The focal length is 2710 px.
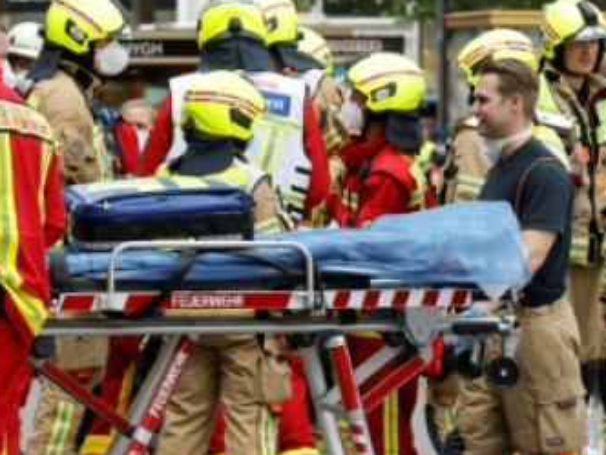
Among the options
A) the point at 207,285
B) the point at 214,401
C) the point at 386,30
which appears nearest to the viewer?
the point at 207,285

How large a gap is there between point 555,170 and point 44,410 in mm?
2636

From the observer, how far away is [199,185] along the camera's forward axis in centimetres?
856

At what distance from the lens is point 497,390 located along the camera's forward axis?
30.6ft

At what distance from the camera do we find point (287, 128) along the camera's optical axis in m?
11.0

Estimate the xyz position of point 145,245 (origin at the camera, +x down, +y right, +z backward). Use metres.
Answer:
(0.05, -0.47, -8.09)

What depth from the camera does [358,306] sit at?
831 centimetres

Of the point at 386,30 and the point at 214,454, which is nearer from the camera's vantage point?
the point at 214,454

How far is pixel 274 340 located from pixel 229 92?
94cm

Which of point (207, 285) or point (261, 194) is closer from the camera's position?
point (207, 285)

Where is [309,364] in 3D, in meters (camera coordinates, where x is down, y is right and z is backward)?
(0.44, 0.02, -8.68)

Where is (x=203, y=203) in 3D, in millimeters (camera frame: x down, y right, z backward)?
(-74, -311, -8496)

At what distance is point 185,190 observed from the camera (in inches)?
335

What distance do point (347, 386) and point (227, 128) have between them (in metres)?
1.60

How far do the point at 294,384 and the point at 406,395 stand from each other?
0.60 metres

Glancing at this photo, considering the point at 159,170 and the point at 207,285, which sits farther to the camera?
the point at 159,170

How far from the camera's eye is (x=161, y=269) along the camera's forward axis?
26.8ft

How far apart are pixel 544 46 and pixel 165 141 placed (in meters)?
1.98

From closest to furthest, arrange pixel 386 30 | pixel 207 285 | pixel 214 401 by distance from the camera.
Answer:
pixel 207 285, pixel 214 401, pixel 386 30

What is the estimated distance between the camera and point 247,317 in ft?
28.5

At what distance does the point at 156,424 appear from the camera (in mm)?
8615

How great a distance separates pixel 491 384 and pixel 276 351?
120cm

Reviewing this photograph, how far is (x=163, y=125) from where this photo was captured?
10679 millimetres
